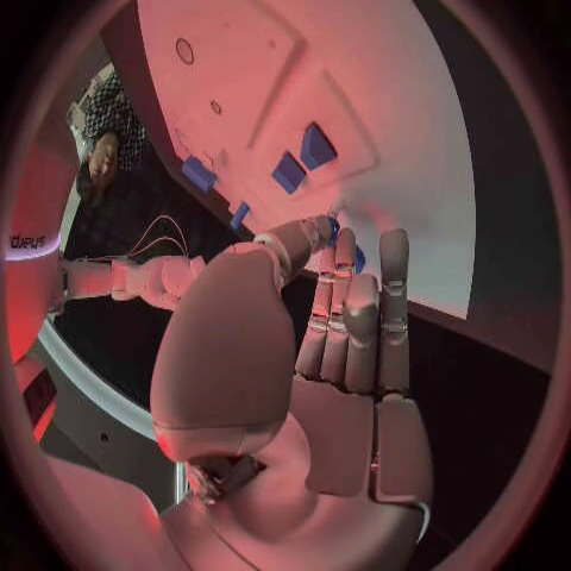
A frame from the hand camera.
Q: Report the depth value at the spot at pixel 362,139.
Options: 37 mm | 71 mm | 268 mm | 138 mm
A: 71 mm
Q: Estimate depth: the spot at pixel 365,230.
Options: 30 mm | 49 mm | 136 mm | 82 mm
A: 136 mm
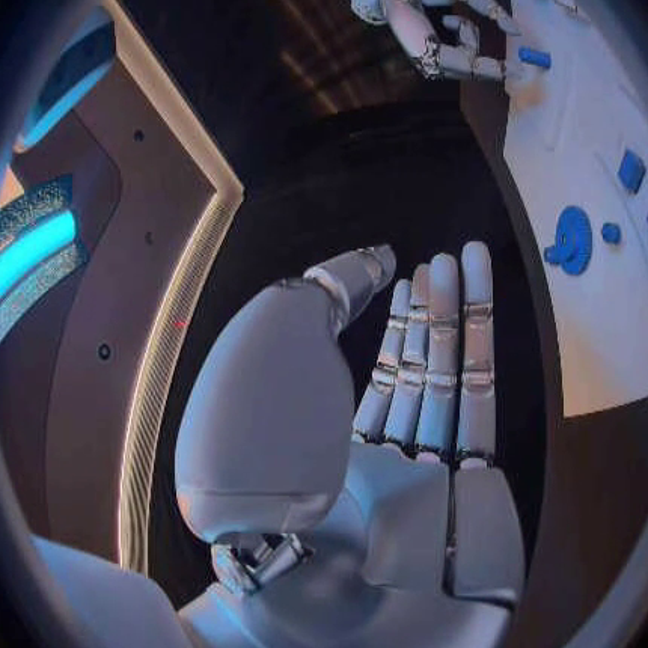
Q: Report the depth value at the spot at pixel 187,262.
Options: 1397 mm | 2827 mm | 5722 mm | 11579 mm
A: 1397 mm
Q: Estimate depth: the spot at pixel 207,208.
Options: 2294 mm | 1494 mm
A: 1494 mm
